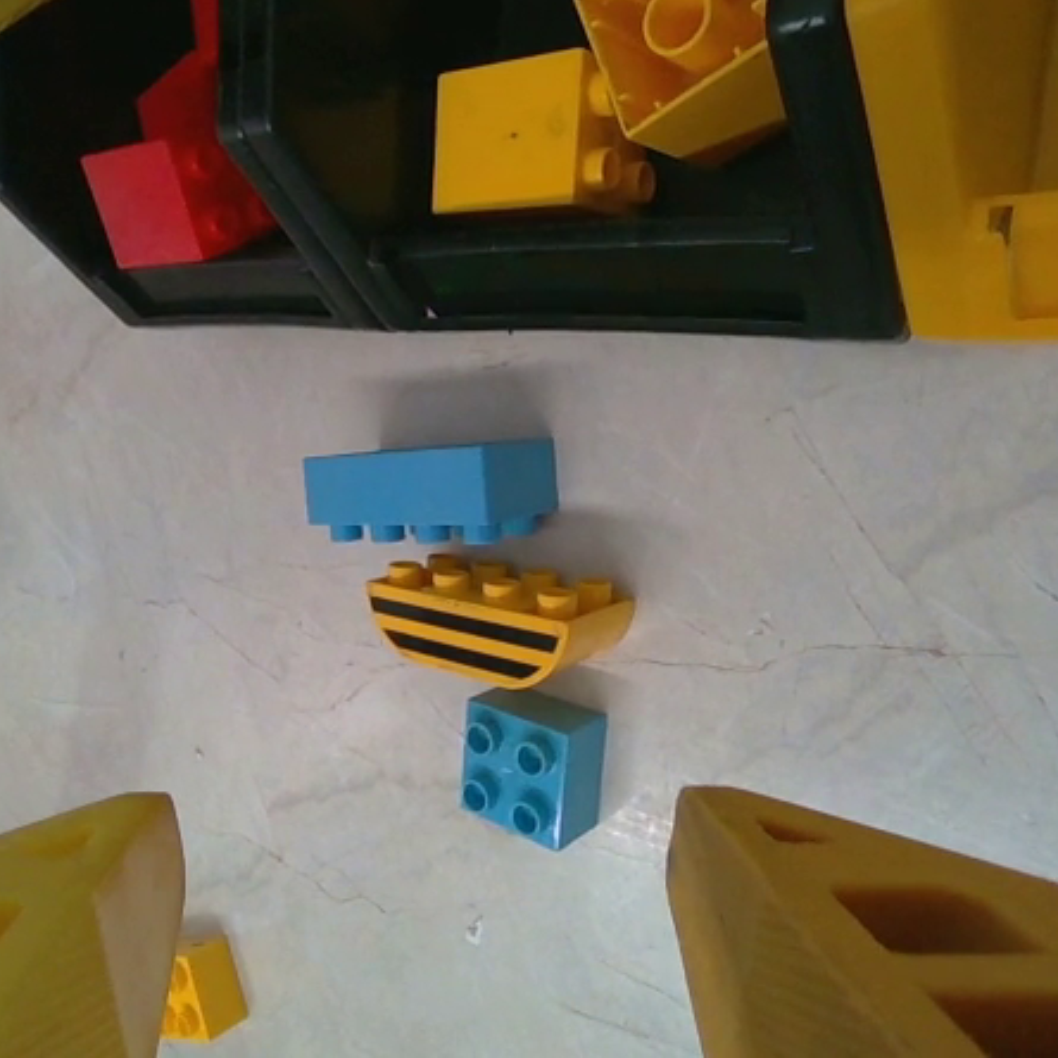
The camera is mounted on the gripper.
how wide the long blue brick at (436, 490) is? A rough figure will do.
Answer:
25 millimetres
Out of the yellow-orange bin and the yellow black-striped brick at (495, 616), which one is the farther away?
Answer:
The yellow black-striped brick
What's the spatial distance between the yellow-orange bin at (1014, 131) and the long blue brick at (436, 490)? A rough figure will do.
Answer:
136 millimetres
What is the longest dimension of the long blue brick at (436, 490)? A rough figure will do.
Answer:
69 millimetres
